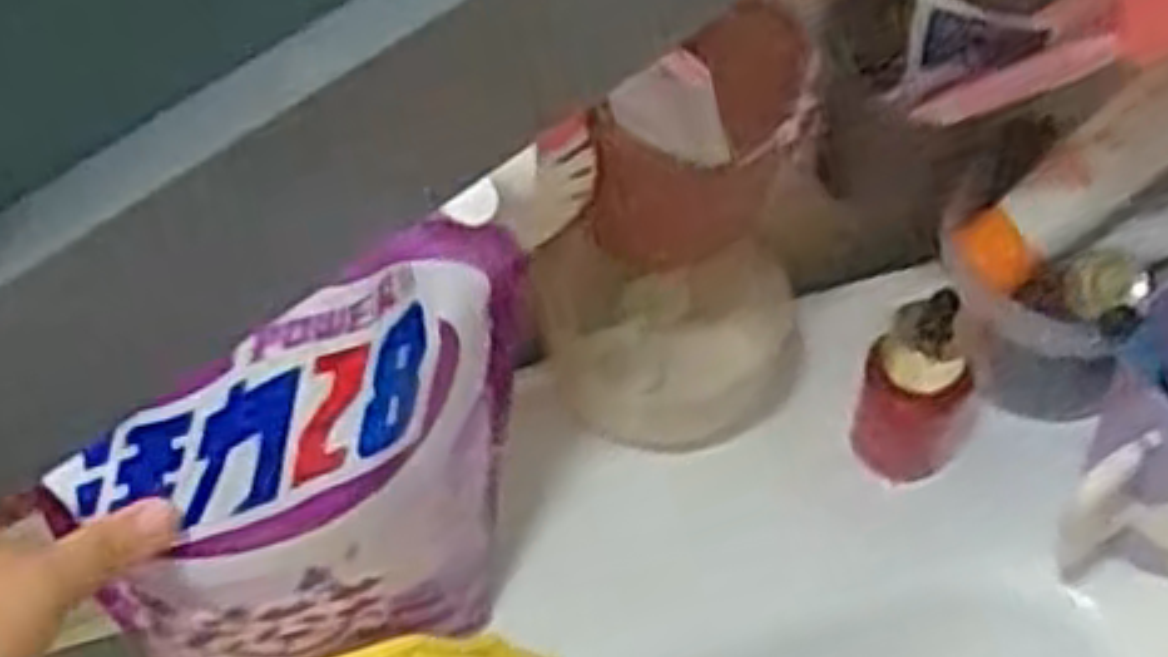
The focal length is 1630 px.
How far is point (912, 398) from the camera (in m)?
0.674
